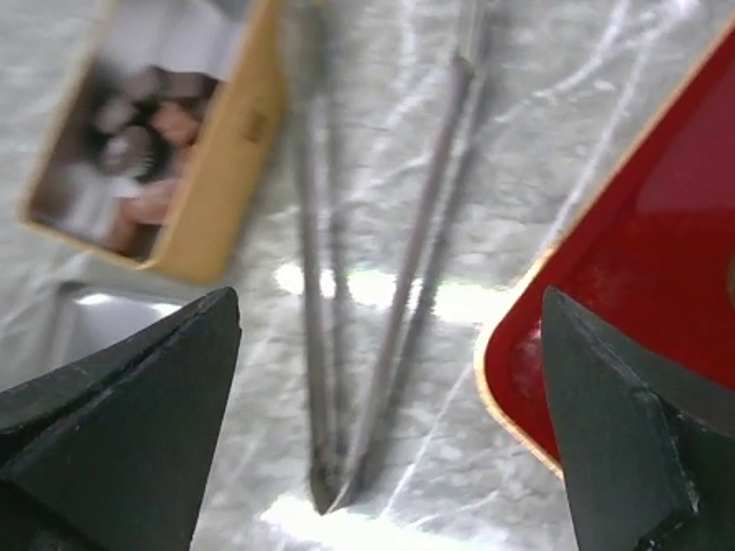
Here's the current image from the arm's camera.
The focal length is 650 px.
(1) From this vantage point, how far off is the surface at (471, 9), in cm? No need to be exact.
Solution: 33 centimeters.
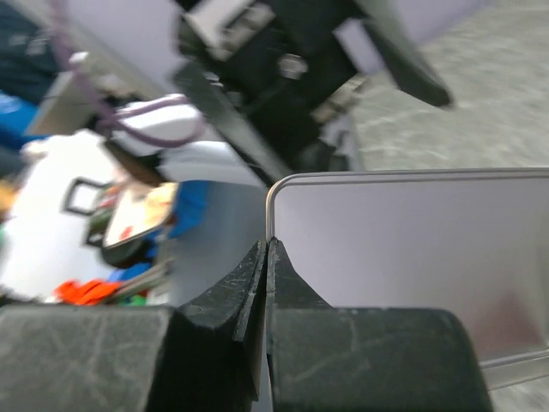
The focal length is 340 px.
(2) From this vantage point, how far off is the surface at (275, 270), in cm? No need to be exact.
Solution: 10 centimeters.
